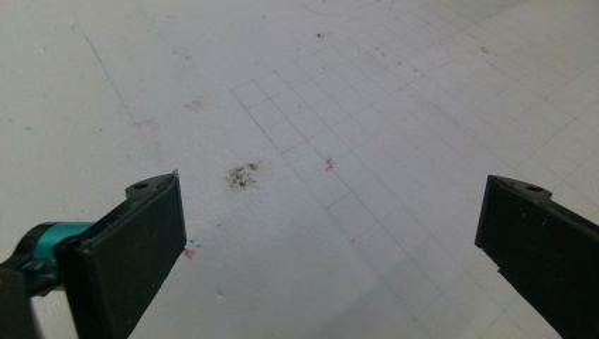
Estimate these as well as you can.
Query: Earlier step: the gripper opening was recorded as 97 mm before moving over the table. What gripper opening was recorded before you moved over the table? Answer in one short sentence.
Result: The recorded gripper opening was 97 mm.
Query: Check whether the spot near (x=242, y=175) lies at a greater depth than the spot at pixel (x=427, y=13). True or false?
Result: false
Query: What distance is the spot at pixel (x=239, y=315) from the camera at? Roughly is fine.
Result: Maybe 148 millimetres.
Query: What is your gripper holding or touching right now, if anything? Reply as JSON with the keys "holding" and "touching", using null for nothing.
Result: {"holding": null, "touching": null}
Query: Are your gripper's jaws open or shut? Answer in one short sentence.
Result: The jaws are open, with a wide gap between them.
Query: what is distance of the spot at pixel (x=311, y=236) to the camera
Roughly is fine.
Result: 173 millimetres from the camera.
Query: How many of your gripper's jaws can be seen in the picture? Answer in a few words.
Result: Two jaws.
